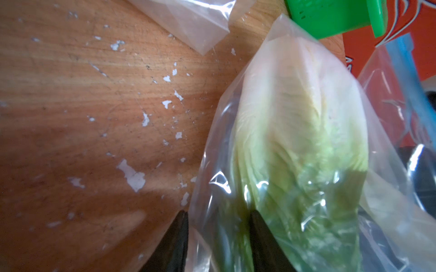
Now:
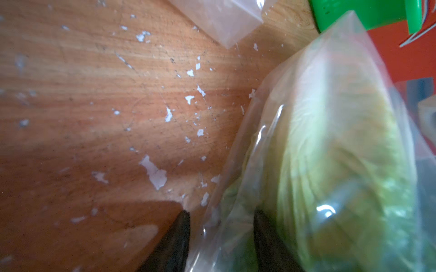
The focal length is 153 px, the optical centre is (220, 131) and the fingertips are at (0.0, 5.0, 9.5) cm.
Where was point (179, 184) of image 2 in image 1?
[158, 186]
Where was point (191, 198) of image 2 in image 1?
[170, 199]
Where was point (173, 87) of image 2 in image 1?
[149, 93]
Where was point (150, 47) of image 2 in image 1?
[125, 56]
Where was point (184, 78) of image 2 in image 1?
[161, 83]
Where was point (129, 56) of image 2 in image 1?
[103, 65]
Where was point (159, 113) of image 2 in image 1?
[136, 119]
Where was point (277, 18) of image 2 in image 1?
[254, 23]
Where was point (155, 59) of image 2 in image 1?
[131, 67]
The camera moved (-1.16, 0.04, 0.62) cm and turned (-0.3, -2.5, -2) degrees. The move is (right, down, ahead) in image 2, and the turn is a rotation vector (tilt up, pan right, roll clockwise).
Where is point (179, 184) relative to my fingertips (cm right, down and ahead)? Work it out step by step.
Match in image 1: (158, 186)
Lens distortion: small
Without the rotation = (158, 186) rotated by (0.3, 2.5, 2) degrees = (164, 182)
Shift in x = 164 - 179 = -15 px
Pixels from centre = 164 - 220 = -56 px
Depth = (focal length * move right - pixels from centre * move ahead) / shift = (153 * (-1.16) - (-56) * 0.62) / (-15) = (-177.48 - (-34.72)) / (-15) = -142.76 / (-15) = 9.5 cm
Right of the camera ≈ -2.5 cm
Down from the camera ≈ 3.1 cm
From the fingertips = (right, down, depth) - fingertips = (-2.5, 3.1, 9.5) - (0.0, 5.0, 9.5) = (-2.5, -1.9, 0.0) cm
Between the fingers? maybe
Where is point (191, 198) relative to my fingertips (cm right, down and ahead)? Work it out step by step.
Match in image 1: (170, 199)
Lens distortion: small
Without the rotation = (170, 199) rotated by (0.3, 2.5, 2) degrees = (175, 195)
Shift in x = 175 - 191 = -16 px
Pixels from centre = 175 - 220 = -45 px
Depth = (focal length * move right - pixels from centre * move ahead) / shift = (153 * (-1.16) - (-45) * 0.62) / (-16) = (-177.48 - (-27.9)) / (-16) = -149.58 / (-16) = 9.3 cm
Right of the camera ≈ -1.8 cm
Down from the camera ≈ 3.8 cm
From the fingertips = (right, down, depth) - fingertips = (-1.8, 3.8, 9.3) - (0.0, 5.0, 9.5) = (-1.8, -1.2, -0.2) cm
Between the fingers? maybe
